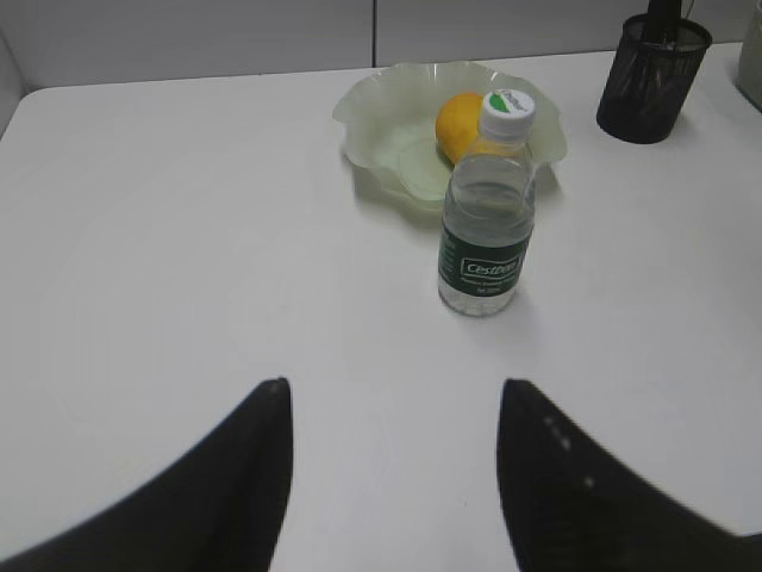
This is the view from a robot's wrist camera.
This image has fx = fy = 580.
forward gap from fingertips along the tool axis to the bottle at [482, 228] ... 26.4 centimeters
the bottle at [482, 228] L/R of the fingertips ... right
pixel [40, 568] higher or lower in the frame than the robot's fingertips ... lower
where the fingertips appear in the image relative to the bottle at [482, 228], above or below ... below
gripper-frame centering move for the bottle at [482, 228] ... right: 6.2 centimeters; down: 4.2 centimeters
